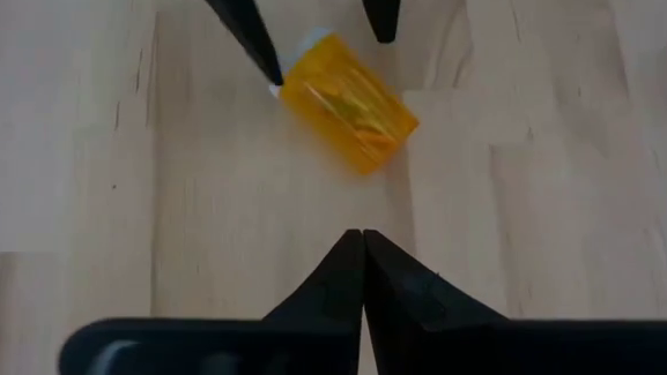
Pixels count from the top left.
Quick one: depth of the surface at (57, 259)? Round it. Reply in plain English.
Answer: 19 centimetres, roughly.
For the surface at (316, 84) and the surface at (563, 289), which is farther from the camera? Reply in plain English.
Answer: The surface at (563, 289) is farther.
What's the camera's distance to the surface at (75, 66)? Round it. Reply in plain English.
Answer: Roughly 21 centimetres from the viewpoint.
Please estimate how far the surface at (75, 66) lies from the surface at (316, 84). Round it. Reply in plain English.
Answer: About 15 centimetres apart.
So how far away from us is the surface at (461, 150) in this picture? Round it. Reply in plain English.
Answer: Its depth is about 22 centimetres.
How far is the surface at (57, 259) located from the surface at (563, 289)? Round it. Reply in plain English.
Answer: I'd say 28 centimetres.
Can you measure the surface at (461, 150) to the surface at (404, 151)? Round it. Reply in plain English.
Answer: Around 3 centimetres.
